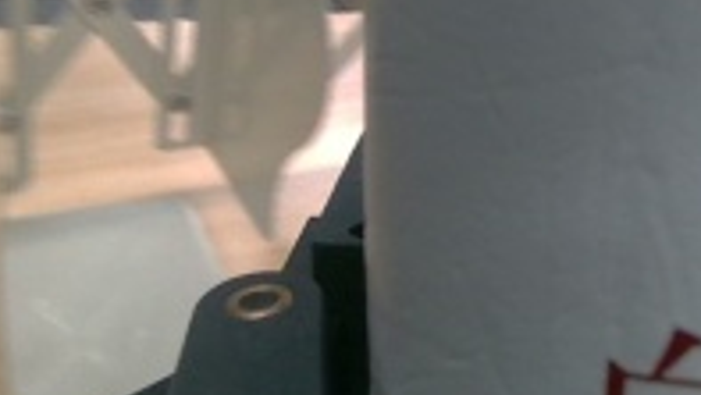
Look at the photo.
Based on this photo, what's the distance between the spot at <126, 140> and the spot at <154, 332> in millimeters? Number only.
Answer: 131
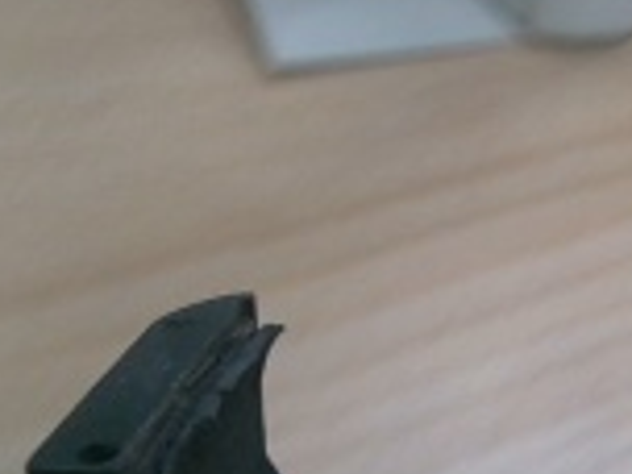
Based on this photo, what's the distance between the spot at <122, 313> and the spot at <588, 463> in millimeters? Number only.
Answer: 78
